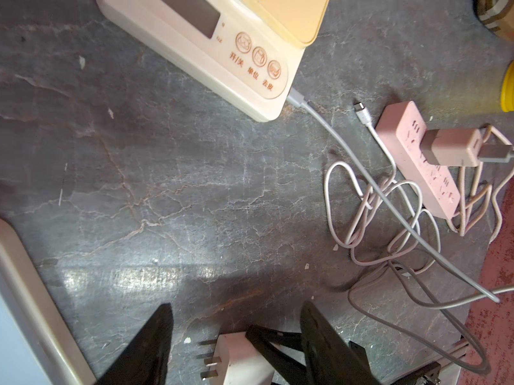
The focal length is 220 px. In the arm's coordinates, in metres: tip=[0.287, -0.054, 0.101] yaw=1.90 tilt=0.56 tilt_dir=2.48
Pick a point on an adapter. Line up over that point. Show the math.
Adapter: at (237, 360)
Going straight down, the gripper lands at: (183, 239)
Gap right in the picture ≈ 0.037 m
Gap up in the picture ≈ -0.104 m
Picture right, in the arm's axes = (cos(yaw), sin(yaw)) = (cos(1.90), sin(1.90)) = (-0.323, 0.946)
Picture up, in the arm's axes = (-sin(yaw), cos(yaw)) = (-0.946, -0.323)
Move = gap right × picture right + gap up × picture up = 0.037 × (-0.323, 0.946) + (-0.104) × (-0.946, -0.323) = (0.086, 0.069) m
New position = tip + move = (0.287, -0.054) + (0.086, 0.069) = (0.373, 0.015) m
Length of the move = √(0.086² + 0.069²) = 0.110 m
Lined up before moving (within 0.02 m)? 0.110 ≥ 0.02, so no
